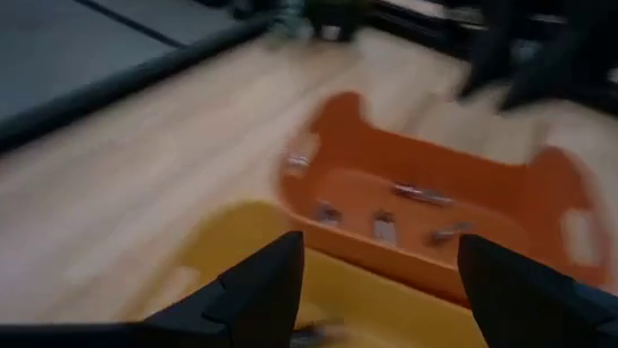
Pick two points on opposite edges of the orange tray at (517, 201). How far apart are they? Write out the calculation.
Real size ≈ 20.6 cm
Opposite edges: (281, 163), (609, 253)
Size in the image = √((609 - 281)² + (253 - 163)²) = 340 px
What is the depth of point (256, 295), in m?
0.07
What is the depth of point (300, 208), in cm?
28.5
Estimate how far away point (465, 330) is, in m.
0.22
